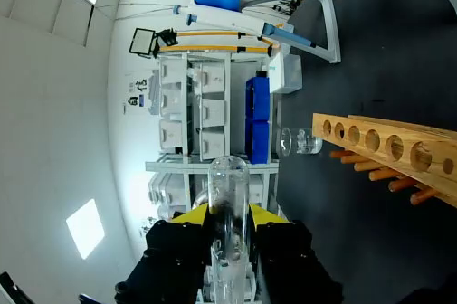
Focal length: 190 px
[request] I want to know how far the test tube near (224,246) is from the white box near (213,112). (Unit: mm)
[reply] 1670
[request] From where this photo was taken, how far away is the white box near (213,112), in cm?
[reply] 175.0
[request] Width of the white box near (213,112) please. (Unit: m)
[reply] 0.218
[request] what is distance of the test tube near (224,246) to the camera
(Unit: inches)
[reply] 4.4
